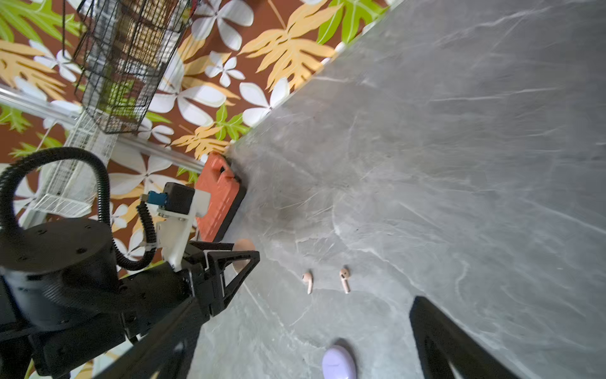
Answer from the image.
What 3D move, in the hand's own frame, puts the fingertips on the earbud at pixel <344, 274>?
0.063 m to the right, 0.164 m down, 0.173 m forward.
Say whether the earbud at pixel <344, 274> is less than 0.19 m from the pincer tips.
Nope.
